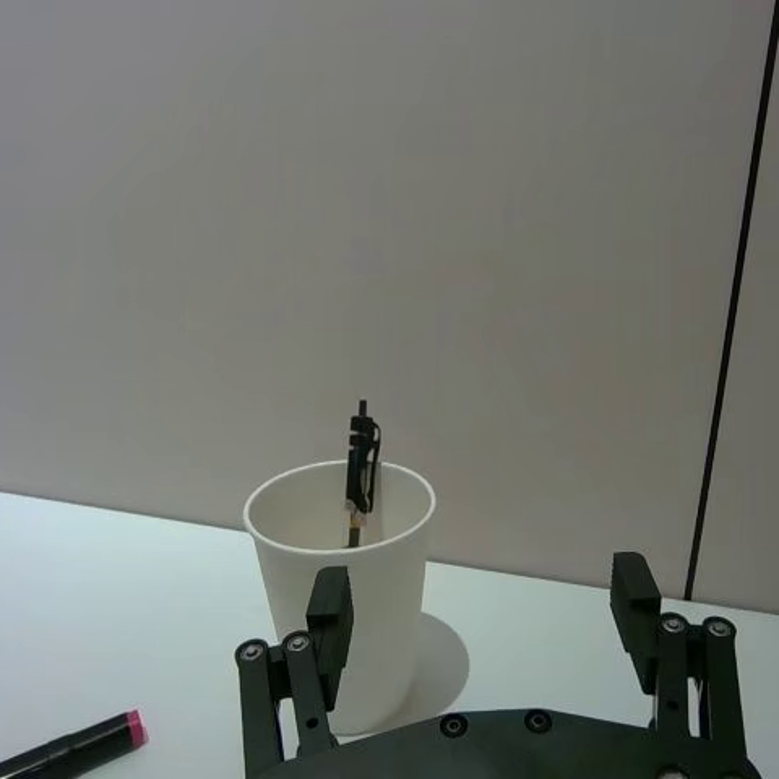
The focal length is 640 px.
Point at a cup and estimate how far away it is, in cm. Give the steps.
Position in the image: (296, 518)
Endpoints: (325, 463), (398, 707)
Apparent size = √((398 - 325)² + (707 - 463)²) = 255 px
True size ≈ 12.7 cm
Depth = focal length · true size / apparent size = 640 · 12.7 / 255 = 31.9 cm
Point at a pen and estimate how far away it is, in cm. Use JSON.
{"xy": [68, 755], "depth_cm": 28.1}
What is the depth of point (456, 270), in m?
0.369
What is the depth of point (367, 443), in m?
0.328
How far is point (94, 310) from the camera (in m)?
0.440
